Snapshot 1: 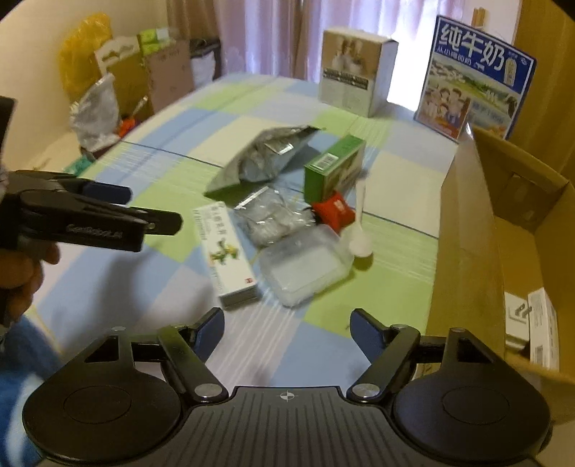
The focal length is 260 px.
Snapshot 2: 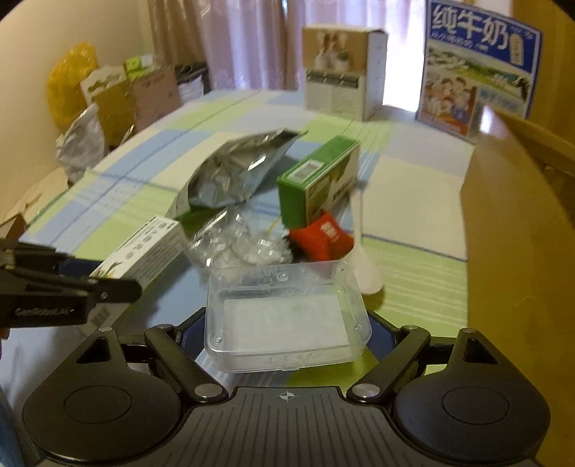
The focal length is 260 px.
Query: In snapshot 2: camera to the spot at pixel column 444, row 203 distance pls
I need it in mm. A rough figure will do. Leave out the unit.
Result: 283
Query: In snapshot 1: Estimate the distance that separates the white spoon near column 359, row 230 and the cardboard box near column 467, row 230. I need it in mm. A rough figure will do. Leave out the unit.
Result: 129
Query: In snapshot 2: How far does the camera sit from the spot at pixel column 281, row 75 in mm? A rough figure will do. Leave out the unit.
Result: 1309
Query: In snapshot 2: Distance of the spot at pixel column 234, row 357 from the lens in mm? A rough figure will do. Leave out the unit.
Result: 99
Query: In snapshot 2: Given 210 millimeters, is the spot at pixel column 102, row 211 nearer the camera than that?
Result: No
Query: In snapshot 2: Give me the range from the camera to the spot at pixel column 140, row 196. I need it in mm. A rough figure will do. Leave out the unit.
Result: 330
